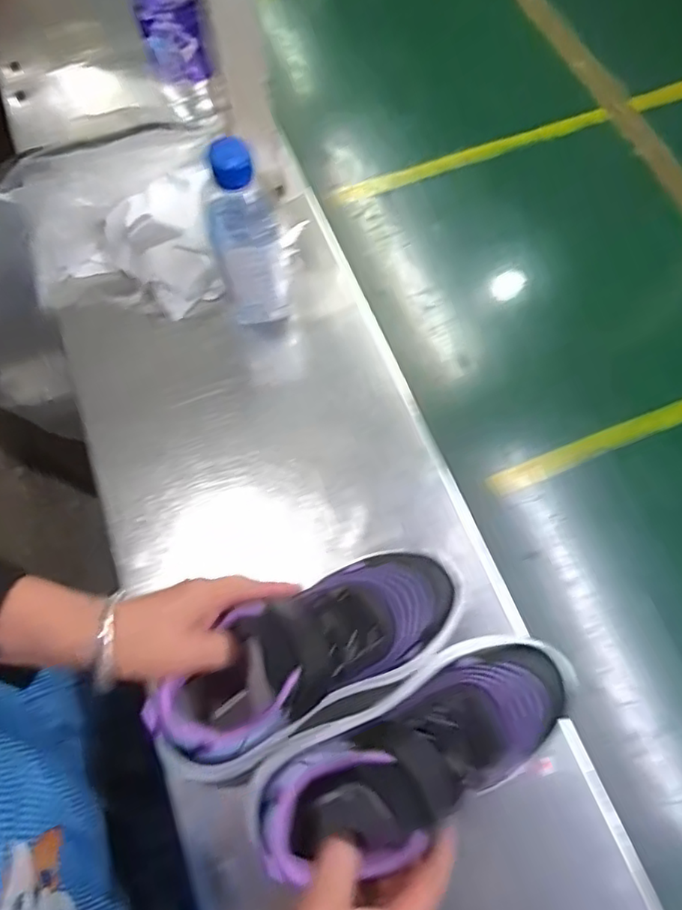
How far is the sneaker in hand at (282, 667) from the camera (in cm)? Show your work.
Opposite edges: (160, 741), (443, 563)
Real span across the view ≈ 21.3 cm
Apparent span = sqrt((443 - 160)^2 + (741 - 563)^2) = 334 px
Focal length ≈ 600 px
Depth = focal length * real span / apparent span = 600 * 21.3 / 334 = 38.3 cm
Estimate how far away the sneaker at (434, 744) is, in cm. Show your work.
Opposite edges: (262, 858), (574, 672)
Real span across the view ≈ 22.0 cm
Apparent span = sqrt((574 - 262)^2 + (858 - 672)^2) = 363 px
Depth = focal length * real span / apparent span = 600 * 22.0 / 363 = 36.4 cm
